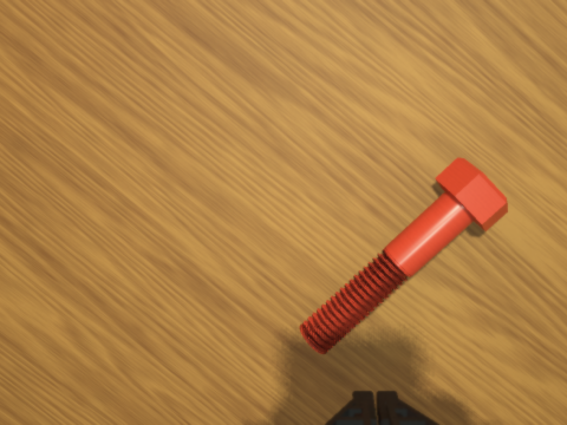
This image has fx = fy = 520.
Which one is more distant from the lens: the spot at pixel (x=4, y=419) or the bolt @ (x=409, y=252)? In this photo, of the spot at pixel (x=4, y=419) and the bolt @ (x=409, y=252), the more distant one is the spot at pixel (x=4, y=419).
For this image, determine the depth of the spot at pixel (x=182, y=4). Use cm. Along the camera's viewing axis, the spot at pixel (x=182, y=4) is 25.7 cm out.
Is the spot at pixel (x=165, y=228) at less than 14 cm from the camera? No
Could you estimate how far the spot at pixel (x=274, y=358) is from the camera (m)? In this image, the depth of the spot at pixel (x=274, y=358) is roughly 0.282 m.
